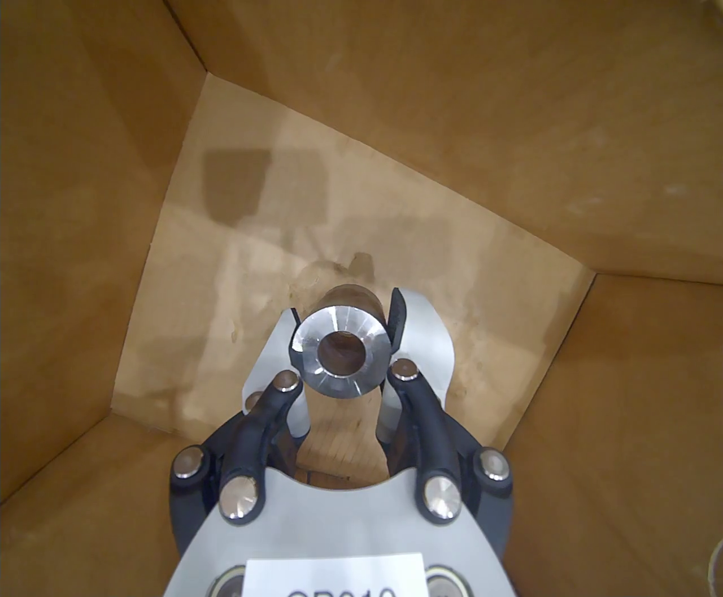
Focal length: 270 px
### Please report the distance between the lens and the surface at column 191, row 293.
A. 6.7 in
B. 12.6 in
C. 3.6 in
A

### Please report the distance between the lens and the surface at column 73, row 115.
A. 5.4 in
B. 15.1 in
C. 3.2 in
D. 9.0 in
C

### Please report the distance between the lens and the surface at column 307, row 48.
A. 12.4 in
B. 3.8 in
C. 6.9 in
B

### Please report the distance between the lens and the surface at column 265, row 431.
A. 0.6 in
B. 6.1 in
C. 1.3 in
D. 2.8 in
D

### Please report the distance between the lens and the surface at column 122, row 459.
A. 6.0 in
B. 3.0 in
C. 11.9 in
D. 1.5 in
A

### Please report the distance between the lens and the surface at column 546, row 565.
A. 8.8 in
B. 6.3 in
B

